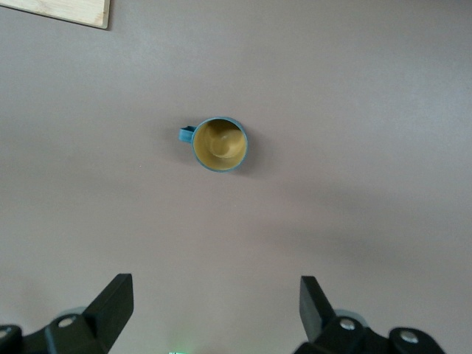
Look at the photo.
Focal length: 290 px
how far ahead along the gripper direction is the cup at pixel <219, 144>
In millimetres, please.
363 millimetres
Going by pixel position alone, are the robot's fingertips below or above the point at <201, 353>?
above
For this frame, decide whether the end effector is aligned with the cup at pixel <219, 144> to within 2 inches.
no
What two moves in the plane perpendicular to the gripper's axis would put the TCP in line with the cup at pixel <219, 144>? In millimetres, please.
left 19 millimetres and up 78 millimetres
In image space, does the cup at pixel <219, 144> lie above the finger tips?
yes
